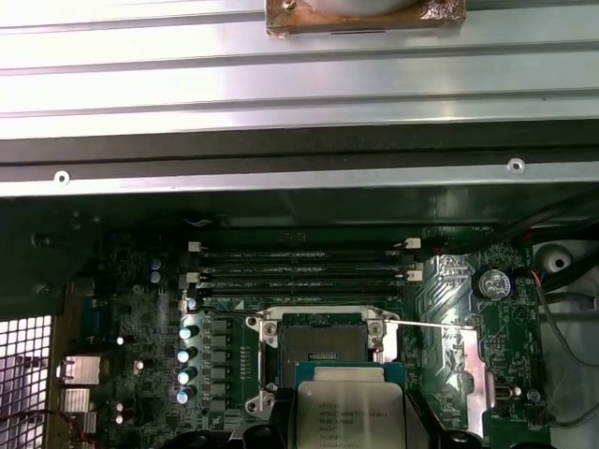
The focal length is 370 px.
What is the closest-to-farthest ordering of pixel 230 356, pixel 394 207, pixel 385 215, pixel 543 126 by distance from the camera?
pixel 543 126
pixel 394 207
pixel 385 215
pixel 230 356

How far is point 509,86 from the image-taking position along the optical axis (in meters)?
0.291

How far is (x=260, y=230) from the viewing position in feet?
0.852

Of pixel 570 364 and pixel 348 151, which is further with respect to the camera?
pixel 570 364

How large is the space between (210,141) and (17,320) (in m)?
0.170

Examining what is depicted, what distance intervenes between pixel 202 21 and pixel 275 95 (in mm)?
94

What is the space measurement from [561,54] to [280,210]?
26.7 centimetres

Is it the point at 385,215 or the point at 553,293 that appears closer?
the point at 385,215

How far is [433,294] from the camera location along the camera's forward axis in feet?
0.814

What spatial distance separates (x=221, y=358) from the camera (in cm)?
24.3

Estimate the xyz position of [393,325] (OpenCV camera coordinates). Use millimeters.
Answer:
(61, 64, 242)

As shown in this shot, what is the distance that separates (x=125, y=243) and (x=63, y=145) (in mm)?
163

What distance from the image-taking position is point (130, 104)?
308 millimetres

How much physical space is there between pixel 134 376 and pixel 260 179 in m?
0.208

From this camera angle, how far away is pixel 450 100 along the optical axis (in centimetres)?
29.2

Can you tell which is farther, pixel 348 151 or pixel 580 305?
pixel 580 305

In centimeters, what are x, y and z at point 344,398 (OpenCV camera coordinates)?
(1.6, 6.1, 13.3)

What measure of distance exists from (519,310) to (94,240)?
276mm

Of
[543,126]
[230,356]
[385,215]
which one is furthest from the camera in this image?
[230,356]

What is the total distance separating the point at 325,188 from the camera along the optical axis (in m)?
0.112

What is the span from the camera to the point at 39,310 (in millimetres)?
212

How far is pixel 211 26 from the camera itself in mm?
313

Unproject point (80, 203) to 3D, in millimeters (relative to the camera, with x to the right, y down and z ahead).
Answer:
(-110, -13, 183)
